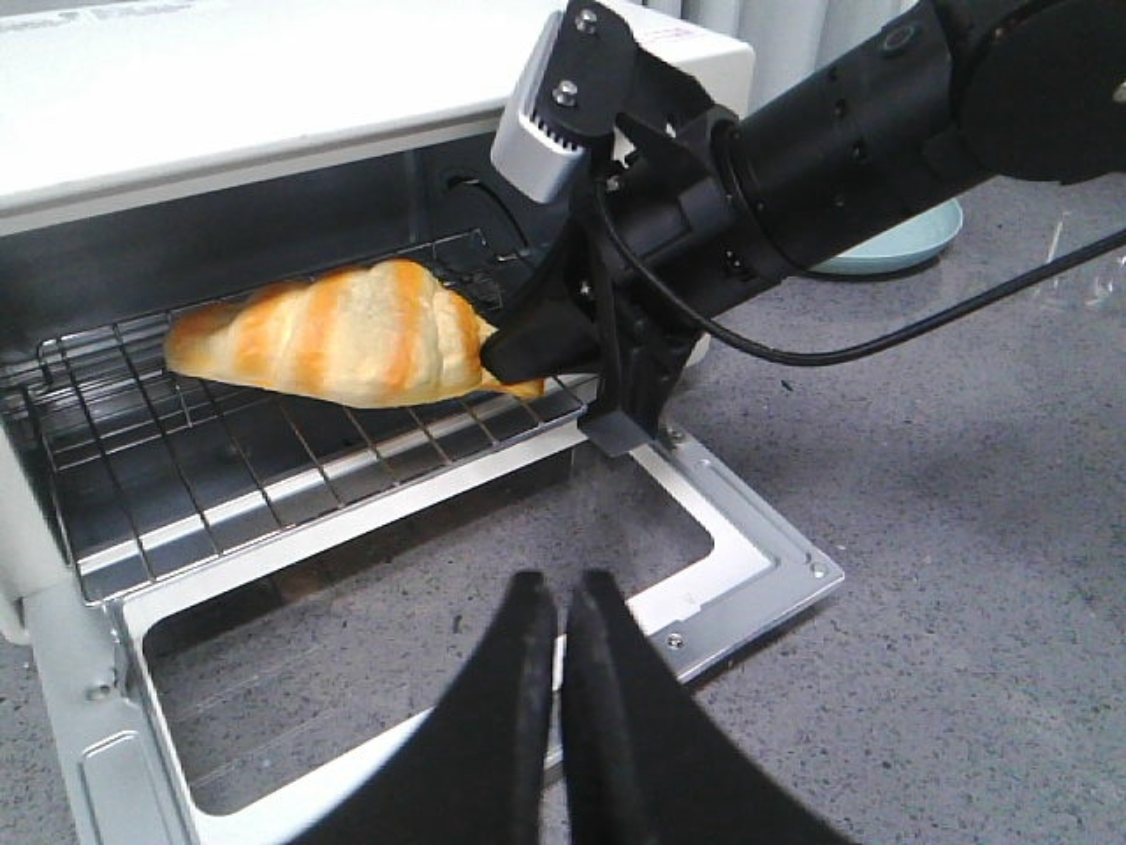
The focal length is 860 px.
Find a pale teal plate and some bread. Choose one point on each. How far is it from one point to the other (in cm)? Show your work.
Pale teal plate: pixel (908, 245), depth: about 63.0 cm
Bread: pixel (361, 338), depth: about 33.3 cm
Difference across the image: about 33.7 cm
Depth difference = 63.0 - 33.3 = 29.7 cm
Distance = sqrt(difference across the image^2 + depth difference^2) = sqrt(33.7^2 + 29.7^2) = 44.9 cm
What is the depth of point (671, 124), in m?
0.28
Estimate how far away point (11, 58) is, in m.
0.34
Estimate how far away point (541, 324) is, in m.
0.33
